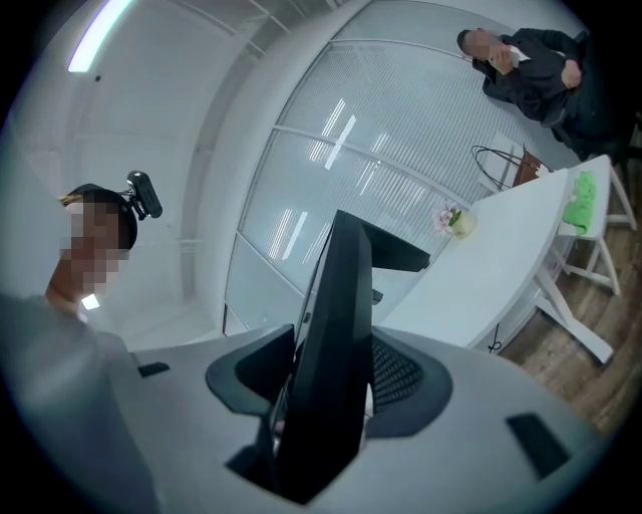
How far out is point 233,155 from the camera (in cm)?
137.2

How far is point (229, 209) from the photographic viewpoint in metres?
1.489

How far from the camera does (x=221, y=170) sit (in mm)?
1512

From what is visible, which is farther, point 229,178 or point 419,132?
point 229,178

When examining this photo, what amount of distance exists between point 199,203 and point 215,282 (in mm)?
1214

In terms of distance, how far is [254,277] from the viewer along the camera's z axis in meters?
1.431

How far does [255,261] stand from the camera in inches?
54.78

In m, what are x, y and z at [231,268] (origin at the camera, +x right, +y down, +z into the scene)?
(-1.093, 0.189, 1.644)

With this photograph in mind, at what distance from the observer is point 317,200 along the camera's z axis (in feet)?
3.325

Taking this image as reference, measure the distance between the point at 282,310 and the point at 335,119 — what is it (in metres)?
1.574

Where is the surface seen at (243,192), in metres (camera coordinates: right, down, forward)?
(-0.781, -0.592, 1.332)

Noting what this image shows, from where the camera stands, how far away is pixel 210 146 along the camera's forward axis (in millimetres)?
1493

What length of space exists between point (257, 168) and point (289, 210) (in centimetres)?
56.9

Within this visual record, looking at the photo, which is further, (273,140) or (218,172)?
(218,172)

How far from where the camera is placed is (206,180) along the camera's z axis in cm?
172.7

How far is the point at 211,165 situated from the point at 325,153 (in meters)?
1.773

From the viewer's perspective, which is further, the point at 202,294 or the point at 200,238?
the point at 202,294

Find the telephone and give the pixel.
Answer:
[504, 60]
